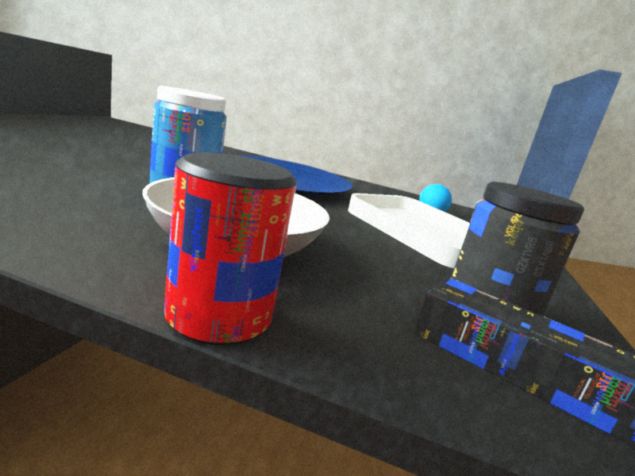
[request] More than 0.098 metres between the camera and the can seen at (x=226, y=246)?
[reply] Yes.
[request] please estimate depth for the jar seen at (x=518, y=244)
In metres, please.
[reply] 0.309
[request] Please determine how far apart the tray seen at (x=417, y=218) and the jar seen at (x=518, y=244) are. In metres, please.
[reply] 0.355
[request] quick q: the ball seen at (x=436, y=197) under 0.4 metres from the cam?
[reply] No.
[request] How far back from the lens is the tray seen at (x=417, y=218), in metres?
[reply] 0.662
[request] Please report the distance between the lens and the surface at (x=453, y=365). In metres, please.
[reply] 0.282
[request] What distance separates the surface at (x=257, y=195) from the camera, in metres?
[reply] 0.218
